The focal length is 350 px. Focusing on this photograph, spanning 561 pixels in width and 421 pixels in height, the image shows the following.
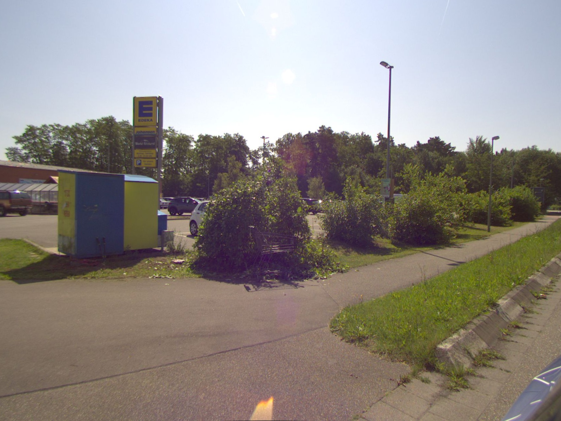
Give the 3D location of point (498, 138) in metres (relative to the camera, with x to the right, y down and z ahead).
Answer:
(14.26, -4.57, 23.43)

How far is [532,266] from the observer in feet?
26.3

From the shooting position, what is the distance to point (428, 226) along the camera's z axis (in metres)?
16.3

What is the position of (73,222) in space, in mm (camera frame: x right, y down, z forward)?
(-5008, 275, 8229)

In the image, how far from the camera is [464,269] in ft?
27.7

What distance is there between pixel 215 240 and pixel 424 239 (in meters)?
11.9

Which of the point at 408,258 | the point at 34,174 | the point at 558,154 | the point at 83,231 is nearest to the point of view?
the point at 83,231

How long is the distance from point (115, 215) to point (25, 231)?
8.45 metres

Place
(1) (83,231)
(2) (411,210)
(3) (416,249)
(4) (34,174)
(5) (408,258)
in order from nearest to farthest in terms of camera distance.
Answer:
(1) (83,231) < (5) (408,258) < (3) (416,249) < (2) (411,210) < (4) (34,174)

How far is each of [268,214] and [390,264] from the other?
369cm

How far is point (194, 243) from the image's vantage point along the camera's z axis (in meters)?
9.02

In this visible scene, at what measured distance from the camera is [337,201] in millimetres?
16080

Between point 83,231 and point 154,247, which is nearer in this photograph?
point 83,231

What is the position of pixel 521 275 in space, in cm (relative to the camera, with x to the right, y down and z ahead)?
(458, 119, 685)

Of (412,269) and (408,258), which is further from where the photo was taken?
(408,258)

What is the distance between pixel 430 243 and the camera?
54.7 ft

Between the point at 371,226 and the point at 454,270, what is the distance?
626 centimetres

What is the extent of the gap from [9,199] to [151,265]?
24588 mm

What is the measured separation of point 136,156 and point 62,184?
15320 mm

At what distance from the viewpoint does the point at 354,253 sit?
1248 centimetres

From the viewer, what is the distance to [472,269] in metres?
8.18

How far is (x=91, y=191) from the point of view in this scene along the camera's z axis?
826 cm

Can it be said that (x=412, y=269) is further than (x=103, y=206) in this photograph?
Yes
